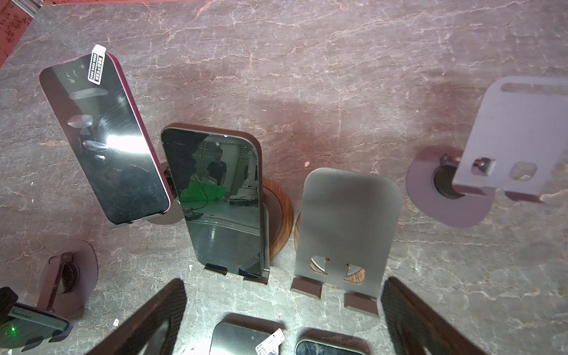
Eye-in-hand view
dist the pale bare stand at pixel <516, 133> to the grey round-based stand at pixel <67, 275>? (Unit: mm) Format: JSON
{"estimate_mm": 479}
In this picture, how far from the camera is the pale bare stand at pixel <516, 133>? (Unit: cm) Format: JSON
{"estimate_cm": 15.2}
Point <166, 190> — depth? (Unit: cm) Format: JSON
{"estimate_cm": 20.5}
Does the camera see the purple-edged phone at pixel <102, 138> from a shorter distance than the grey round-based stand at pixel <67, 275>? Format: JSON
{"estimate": true}
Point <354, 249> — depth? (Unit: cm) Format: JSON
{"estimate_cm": 15.9}
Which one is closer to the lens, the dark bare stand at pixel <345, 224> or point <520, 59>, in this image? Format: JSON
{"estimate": "dark bare stand at pixel <345, 224>"}
